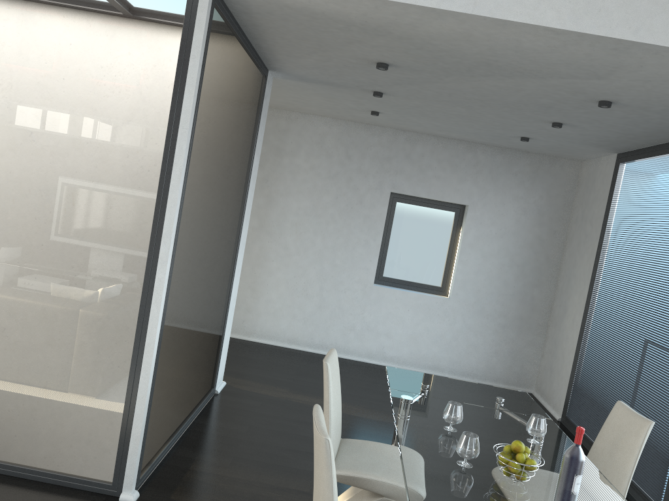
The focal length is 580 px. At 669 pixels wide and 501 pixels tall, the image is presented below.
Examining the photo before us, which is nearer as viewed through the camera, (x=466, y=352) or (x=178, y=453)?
(x=178, y=453)

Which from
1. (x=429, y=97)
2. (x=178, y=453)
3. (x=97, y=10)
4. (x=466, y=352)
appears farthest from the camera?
(x=466, y=352)

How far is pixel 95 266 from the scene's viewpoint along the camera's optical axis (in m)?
2.99

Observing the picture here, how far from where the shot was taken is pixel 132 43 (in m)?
2.91

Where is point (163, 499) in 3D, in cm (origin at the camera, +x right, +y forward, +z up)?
(-92, 312, -134)

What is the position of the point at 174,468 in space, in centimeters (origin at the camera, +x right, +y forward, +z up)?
(-96, 348, -131)

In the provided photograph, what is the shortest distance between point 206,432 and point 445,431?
1953 mm

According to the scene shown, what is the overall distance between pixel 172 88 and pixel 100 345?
1.38 meters

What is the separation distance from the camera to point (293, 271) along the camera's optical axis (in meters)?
6.73

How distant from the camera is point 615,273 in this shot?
522cm

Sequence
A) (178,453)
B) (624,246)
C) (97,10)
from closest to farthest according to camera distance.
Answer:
(97,10) < (178,453) < (624,246)

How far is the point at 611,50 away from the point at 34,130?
2.91 metres

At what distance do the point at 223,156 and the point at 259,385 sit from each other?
239 centimetres

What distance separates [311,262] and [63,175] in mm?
3941

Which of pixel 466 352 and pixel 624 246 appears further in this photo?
pixel 466 352

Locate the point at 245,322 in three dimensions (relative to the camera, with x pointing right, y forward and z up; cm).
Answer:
(-104, 680, -85)

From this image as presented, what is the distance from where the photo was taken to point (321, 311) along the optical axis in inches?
266

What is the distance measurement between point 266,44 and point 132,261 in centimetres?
178

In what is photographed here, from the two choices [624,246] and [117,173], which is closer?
[117,173]

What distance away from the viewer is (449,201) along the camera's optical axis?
663 cm

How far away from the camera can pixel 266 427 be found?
14.2 ft

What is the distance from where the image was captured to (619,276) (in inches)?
202

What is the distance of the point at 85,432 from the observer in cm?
306
